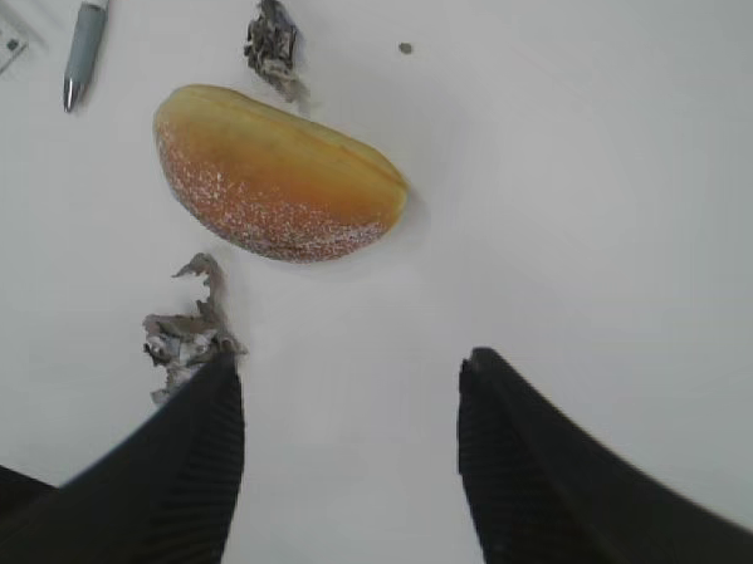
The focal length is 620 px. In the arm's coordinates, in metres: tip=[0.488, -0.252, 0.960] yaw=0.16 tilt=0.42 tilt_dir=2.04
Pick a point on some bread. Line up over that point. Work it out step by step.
Bread: at (282, 186)
Where the gripper would land: (389, 283)
Error right in the picture ≈ -0.040 m
Error up in the picture ≈ 0.043 m
Picture right, in the arm's axes = (cos(yaw), sin(yaw)) = (cos(0.16), sin(0.16)) = (0.987, 0.159)
Picture up, in the arm's axes = (-sin(yaw), cos(yaw)) = (-0.159, 0.987)
Move = error right * picture right + error up * picture up = -0.040 * (0.987, 0.159) + 0.043 * (-0.159, 0.987) = (-0.046, 0.036) m
Goal = tip + move = (0.488, -0.252) + (-0.046, 0.036) = (0.442, -0.216) m
Length of the move = sqrt((-0.046)^2 + 0.036^2) = 0.058 m
Lined up before the move (within 0.02 m)? 0.058 >= 0.02, so no
